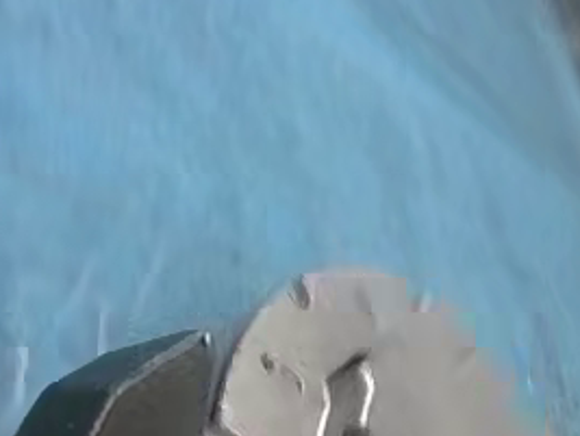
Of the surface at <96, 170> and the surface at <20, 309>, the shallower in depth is the surface at <20, 309>.
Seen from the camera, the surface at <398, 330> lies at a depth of 17.4 cm.
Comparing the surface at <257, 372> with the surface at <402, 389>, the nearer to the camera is the surface at <257, 372>.
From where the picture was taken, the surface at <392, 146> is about 30.7 cm away.
